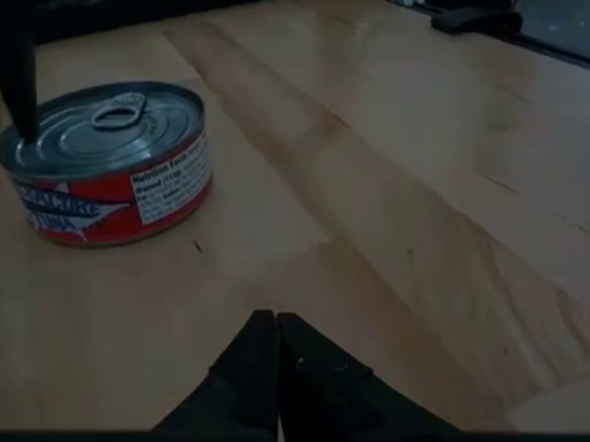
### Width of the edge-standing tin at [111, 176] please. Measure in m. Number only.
0.073

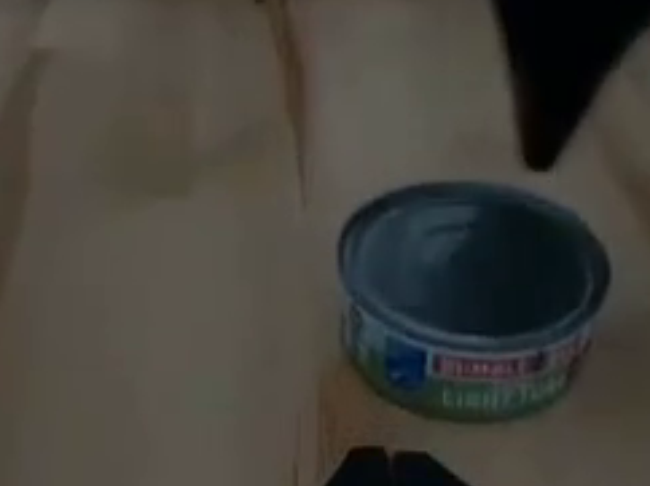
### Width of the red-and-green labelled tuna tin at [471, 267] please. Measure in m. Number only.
0.075

